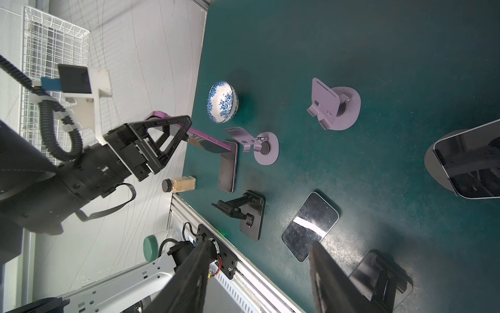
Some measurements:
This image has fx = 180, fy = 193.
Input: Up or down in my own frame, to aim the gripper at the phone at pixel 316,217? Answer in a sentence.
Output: In gripper coordinates, the vertical direction toward the phone at pixel 316,217 is down.
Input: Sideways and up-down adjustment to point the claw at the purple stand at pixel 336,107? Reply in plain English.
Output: 12.8 cm to the right and 2.1 cm up to line up with the purple stand at pixel 336,107.
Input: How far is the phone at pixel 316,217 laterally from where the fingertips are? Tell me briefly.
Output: Approximately 12.8 cm to the right.
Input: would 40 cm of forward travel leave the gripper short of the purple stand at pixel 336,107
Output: nope
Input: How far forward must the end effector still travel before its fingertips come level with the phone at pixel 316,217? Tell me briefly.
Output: 21.7 cm along the approach axis.
